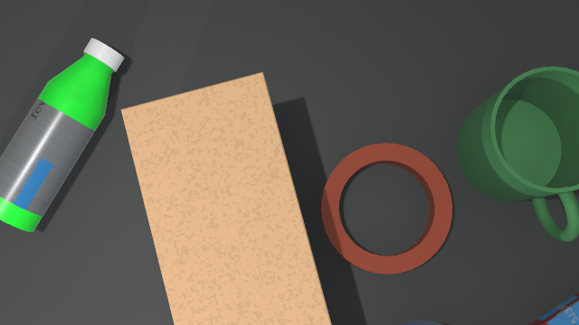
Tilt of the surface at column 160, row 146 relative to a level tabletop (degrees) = 0
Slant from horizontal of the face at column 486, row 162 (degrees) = 90
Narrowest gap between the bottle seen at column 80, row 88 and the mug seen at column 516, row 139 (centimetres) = 28.1
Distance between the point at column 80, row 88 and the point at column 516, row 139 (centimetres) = 35.4
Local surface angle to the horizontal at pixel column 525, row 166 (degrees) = 0
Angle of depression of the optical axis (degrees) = 84
